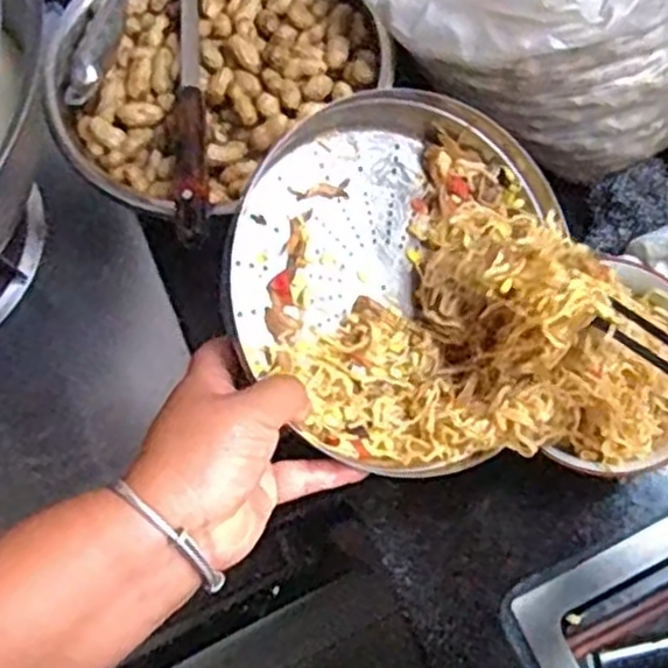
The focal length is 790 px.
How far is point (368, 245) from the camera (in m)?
0.412
